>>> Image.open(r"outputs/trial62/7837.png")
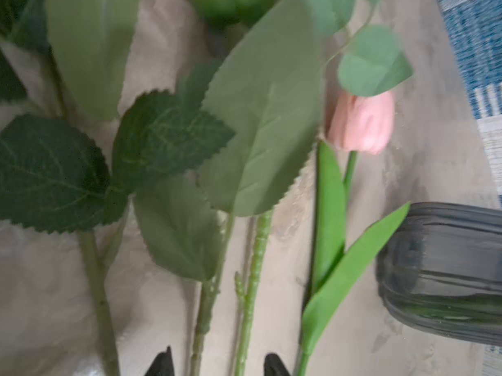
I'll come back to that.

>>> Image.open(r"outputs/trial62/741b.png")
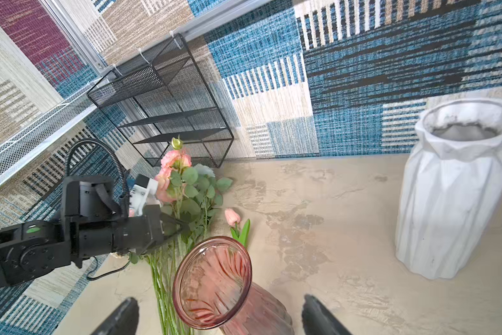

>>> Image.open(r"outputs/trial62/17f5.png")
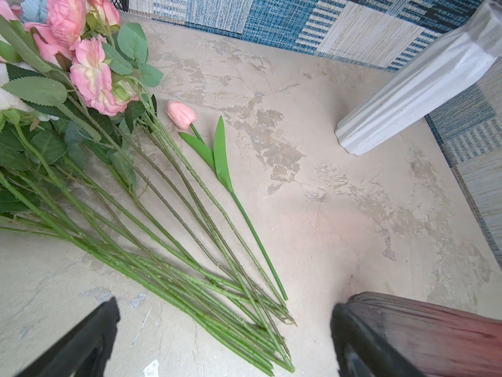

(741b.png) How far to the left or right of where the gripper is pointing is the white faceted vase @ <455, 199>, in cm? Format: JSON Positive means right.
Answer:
{"right_cm": 23.9}
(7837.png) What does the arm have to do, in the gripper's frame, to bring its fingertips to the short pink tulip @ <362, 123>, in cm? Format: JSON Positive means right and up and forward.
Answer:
{"right_cm": 7.8, "up_cm": 6.2, "forward_cm": 9.5}
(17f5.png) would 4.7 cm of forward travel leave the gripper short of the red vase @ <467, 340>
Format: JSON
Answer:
{"answer": true}
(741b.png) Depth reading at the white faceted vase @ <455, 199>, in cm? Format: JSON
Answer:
{"answer_cm": 22.0}
